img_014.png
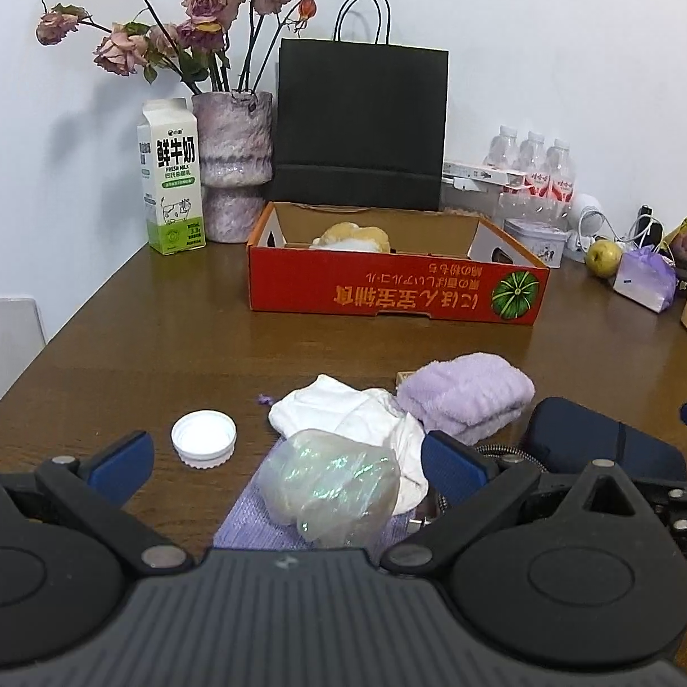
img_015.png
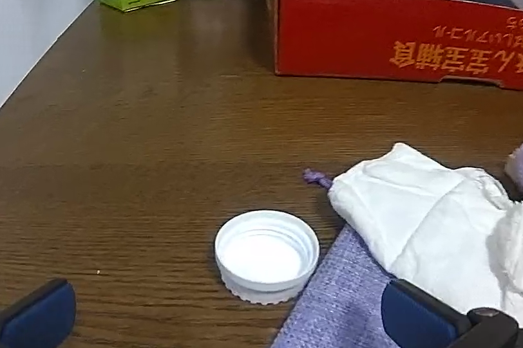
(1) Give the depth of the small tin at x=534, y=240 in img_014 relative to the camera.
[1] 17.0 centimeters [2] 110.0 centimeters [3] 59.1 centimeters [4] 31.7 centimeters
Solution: 3
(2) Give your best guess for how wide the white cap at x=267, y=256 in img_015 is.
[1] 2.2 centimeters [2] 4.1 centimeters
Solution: 2
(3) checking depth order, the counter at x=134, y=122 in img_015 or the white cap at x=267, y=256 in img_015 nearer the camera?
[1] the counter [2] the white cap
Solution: 2
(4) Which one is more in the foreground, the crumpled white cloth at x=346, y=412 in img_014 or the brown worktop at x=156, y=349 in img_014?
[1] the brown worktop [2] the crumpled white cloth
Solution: 2
